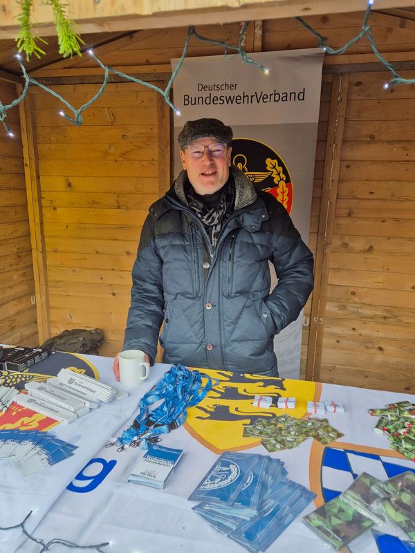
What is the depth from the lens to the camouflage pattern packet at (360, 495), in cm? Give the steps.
Opposite edges: (346, 489), (385, 521)
Actual size across the line of sight ≈ 8.9 cm
Apparent size = √((385 − 346)² + (521 − 489)²) = 50 px
Focal length ≈ 380 px
Depth = focal length × actual size ÷ apparent size = 380 × 8.9 ÷ 50 = 67.6 cm
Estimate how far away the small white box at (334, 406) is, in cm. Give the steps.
Opposite edges: (325, 405), (344, 408)
Actual size across the line of sight ≈ 4.9 cm
Apparent size = √((344 − 325)² + (408 − 405)²) = 19 px
Depth = focal length × actual size ÷ apparent size = 380 × 4.9 ÷ 19 = 98.0 cm
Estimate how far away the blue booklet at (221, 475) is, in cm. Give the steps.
Opposite edges: (188, 500), (263, 456)
Actual size across the line of sight ≈ 16.2 cm
Apparent size = √((263 − 188)² + (500 − 456)²) = 87 px
Depth = focal length × actual size ÷ apparent size = 380 × 16.2 ÷ 87 = 70.8 cm
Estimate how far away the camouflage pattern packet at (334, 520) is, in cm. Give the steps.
Opposite edges: (303, 518), (373, 524)
Actual size across the line of sight ≈ 11.5 cm
Apparent size = √((373 − 303)² + (524 − 518)²) = 70 px
Depth = focal length × actual size ÷ apparent size = 380 × 11.5 ÷ 70 = 62.4 cm
